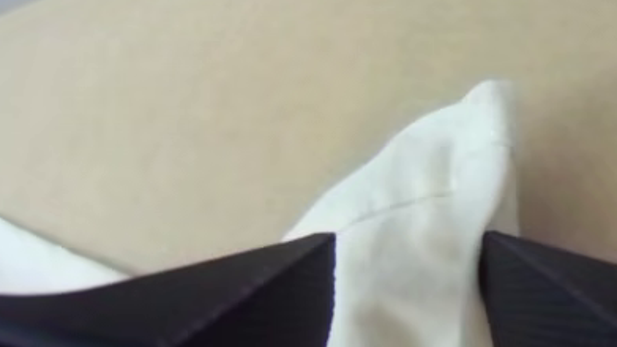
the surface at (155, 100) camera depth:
271 millimeters
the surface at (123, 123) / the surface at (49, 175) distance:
60 millimeters
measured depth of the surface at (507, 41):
195 millimeters
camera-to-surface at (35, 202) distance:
282 millimeters
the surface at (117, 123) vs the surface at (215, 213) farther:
the surface at (117, 123)
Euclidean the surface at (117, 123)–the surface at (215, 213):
95 millimeters
